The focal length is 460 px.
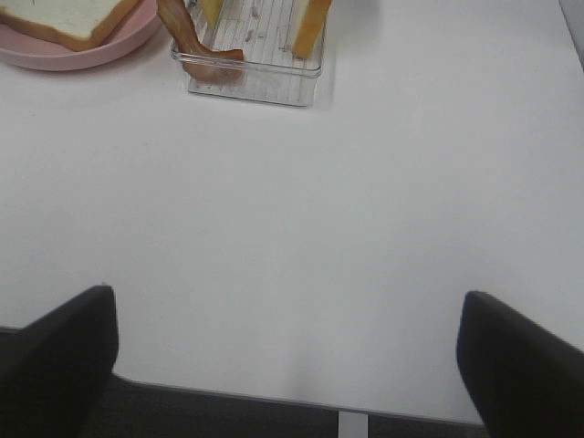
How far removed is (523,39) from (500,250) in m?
0.27

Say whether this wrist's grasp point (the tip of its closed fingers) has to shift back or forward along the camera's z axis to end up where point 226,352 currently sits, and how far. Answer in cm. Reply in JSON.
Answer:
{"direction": "forward", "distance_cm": 19.2}

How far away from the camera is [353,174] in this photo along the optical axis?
0.40 metres

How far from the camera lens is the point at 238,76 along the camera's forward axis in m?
0.41

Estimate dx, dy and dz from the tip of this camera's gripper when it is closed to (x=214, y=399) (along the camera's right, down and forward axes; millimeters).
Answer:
(-51, 98, 181)

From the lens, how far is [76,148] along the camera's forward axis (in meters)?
0.39

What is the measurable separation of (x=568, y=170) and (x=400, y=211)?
0.17 metres

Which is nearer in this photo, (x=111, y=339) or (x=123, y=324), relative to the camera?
(x=111, y=339)

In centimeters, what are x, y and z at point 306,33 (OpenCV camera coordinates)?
(1.3, -16.2, 43.9)

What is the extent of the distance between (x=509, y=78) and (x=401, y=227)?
0.22 meters

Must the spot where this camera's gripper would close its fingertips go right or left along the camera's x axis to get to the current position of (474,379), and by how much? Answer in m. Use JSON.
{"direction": "right", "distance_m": 0.045}

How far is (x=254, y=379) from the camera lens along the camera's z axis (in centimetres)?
30.5

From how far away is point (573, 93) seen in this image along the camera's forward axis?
46.6 cm

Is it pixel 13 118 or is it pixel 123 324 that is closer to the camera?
pixel 123 324

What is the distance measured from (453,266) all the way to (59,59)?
1.249 ft

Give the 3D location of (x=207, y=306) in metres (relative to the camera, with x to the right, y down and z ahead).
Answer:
(-0.061, 0.075, 0.328)

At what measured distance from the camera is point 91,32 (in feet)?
1.39

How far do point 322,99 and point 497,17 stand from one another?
24.6cm

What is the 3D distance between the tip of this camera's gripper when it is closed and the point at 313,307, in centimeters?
21.7

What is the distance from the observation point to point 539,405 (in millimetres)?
89

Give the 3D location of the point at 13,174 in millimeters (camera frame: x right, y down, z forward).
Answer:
(-227, -22, 375)

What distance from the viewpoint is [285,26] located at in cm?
49.1

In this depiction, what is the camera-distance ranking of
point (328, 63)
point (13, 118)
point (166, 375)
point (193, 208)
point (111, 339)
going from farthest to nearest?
point (328, 63)
point (13, 118)
point (193, 208)
point (166, 375)
point (111, 339)

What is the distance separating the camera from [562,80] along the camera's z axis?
1.558 ft

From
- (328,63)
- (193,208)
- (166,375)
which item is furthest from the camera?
(328,63)

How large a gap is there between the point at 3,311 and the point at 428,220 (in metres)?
0.32

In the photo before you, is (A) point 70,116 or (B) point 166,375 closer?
(B) point 166,375
